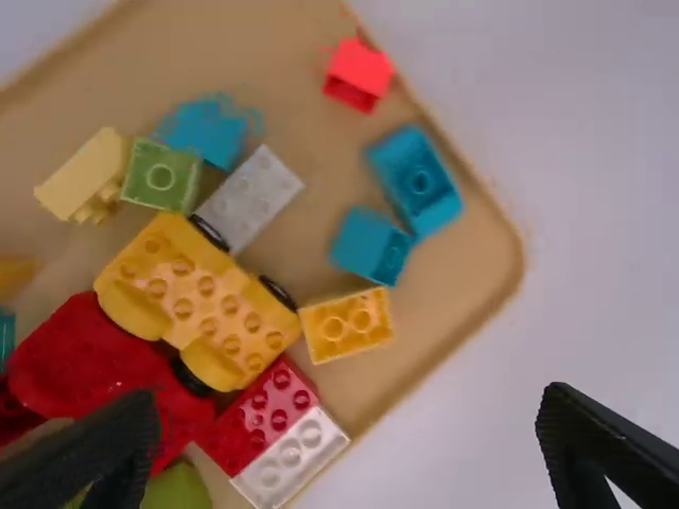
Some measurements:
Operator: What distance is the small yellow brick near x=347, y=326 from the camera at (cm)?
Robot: 23.0cm
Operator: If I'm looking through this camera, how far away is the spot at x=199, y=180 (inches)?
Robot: 9.2in
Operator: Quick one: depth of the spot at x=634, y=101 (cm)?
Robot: 27.5cm
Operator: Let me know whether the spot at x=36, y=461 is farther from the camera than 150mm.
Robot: No
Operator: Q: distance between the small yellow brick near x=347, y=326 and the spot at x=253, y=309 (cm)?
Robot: 5.2cm
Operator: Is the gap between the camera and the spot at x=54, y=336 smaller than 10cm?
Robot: No
